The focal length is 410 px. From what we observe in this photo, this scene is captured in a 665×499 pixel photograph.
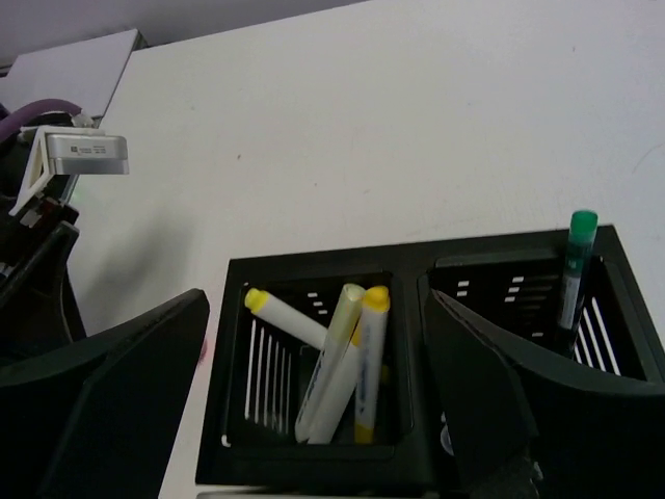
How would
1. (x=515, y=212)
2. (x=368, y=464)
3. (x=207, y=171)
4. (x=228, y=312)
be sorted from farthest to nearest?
(x=207, y=171)
(x=515, y=212)
(x=228, y=312)
(x=368, y=464)

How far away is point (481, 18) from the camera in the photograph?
1.559 feet

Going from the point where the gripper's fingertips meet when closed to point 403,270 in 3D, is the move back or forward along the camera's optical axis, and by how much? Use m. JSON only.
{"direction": "forward", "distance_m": 0.044}

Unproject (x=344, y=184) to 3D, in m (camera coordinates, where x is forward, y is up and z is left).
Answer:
(0.395, 0.069, -0.011)

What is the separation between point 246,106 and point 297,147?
10.5cm

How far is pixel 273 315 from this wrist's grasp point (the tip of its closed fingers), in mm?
66

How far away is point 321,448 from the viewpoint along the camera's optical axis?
162mm

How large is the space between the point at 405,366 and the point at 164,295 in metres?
0.28

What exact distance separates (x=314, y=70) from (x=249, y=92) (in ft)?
0.27

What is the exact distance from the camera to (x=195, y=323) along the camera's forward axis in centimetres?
13.9

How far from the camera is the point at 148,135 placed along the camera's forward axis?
49.7 centimetres

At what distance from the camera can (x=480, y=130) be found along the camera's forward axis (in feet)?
1.29

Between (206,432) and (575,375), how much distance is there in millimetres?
152

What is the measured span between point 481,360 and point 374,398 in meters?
0.13

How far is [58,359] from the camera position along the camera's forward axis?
0.08 m

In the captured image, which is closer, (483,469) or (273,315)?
(483,469)

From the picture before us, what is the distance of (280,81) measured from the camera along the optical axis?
0.50 metres

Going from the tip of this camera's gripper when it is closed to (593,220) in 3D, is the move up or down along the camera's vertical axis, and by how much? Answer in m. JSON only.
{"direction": "up", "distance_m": 0.031}

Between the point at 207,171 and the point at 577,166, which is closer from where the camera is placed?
the point at 577,166

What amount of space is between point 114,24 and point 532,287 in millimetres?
719

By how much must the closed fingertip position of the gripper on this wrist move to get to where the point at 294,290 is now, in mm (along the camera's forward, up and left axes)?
(62, -1, 14)

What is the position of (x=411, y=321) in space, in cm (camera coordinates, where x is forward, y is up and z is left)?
(18.0, -2.9, -3.5)

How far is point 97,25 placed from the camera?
2.067ft

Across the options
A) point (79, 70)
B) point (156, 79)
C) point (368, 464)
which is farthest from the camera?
point (79, 70)

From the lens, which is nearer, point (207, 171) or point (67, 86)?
point (207, 171)

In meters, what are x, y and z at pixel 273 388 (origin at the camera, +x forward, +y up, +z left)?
(0.231, -0.075, 0.034)

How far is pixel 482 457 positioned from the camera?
96 mm
